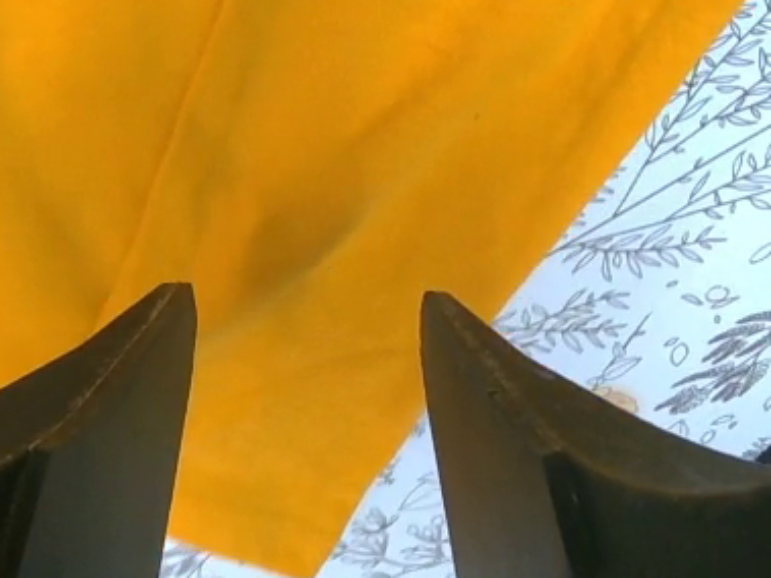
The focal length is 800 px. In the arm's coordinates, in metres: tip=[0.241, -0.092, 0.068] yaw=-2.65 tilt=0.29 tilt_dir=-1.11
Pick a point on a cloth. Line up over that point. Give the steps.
Cloth: pixel (112, 7)
Where the gripper would land: (305, 178)
Gap right in the image ≈ -0.040 m
Gap up in the image ≈ 0.042 m
Image right, in the arm's axes = (cos(yaw), sin(yaw)) = (cos(-2.65), sin(-2.65)) = (-0.882, -0.472)
Image up, in the arm's axes = (-sin(yaw), cos(yaw)) = (0.472, -0.882)
Move = gap right × image right + gap up × image up = -0.040 × (-0.882, -0.472) + 0.042 × (0.472, -0.882) = (0.055, -0.018) m
Target = tip + move = (0.241, -0.092) + (0.055, -0.018) = (0.296, -0.110) m
Distance to move = √(0.055² + (-0.018)²) = 0.058 m
Lined up already (within 0.02 m)? 0.058 ≥ 0.02, so no
